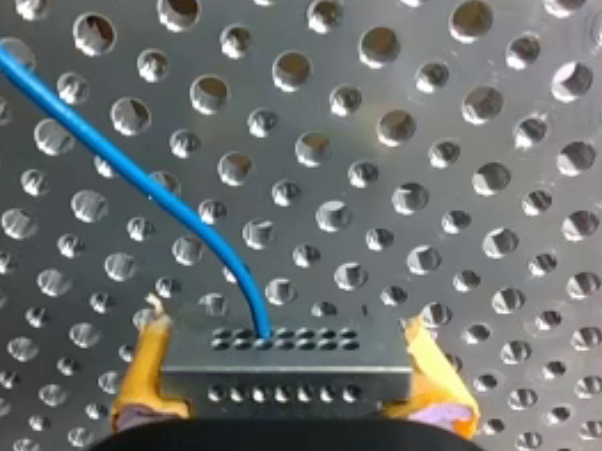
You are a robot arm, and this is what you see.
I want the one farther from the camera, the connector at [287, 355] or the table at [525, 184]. The table.
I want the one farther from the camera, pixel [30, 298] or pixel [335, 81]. Pixel [30, 298].
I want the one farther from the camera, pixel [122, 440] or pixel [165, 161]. Pixel [165, 161].
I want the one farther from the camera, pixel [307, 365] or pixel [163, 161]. Pixel [163, 161].
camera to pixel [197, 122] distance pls About 6.5 inches.
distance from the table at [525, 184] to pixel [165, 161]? About 3.5 inches.
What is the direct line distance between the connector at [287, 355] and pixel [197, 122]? About 2.9 inches.
